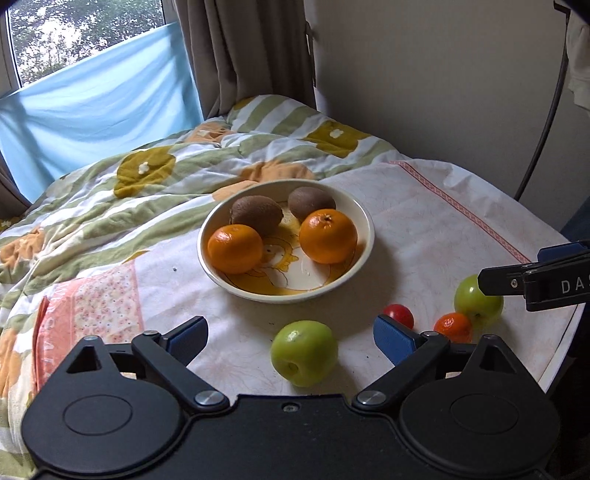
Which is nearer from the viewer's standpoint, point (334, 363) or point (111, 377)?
point (111, 377)

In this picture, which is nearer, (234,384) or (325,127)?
(234,384)

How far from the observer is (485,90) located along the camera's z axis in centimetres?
56.3

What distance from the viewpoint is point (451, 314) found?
0.715 ft

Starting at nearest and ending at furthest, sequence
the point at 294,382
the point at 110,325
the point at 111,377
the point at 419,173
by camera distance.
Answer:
the point at 111,377, the point at 294,382, the point at 110,325, the point at 419,173

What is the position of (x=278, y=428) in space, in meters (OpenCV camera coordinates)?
(-0.003, 0.038, 0.053)

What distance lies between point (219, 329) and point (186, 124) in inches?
55.59

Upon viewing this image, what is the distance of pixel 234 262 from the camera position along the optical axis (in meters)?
0.275

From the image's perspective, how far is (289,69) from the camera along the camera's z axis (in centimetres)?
120.7

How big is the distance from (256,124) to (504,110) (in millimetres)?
939

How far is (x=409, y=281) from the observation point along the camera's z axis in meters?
0.285

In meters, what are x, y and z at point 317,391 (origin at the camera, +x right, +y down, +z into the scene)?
(0.023, 0.115, 0.216)

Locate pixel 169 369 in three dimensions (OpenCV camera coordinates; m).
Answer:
(-0.037, 0.034, 0.074)

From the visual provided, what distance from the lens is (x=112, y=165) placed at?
88.4 cm

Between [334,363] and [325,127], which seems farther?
[325,127]

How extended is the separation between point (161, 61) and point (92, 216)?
91.2cm

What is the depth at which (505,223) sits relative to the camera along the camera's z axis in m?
0.314

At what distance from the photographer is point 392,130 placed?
101.8 cm

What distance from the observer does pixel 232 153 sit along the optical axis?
83.4 cm

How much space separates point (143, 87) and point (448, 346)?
5.168 ft

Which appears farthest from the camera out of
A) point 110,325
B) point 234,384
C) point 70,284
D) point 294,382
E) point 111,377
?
point 70,284

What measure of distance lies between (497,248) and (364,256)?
0.215m

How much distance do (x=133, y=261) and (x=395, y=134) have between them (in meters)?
1.070
